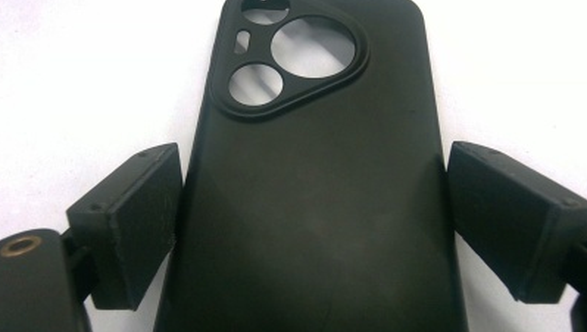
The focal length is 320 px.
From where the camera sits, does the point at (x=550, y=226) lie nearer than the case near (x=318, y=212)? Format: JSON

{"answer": true}

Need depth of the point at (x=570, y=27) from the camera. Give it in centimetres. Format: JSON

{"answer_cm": 13.2}

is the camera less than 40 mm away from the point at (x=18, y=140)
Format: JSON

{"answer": false}

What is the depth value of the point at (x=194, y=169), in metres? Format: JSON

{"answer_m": 0.084}

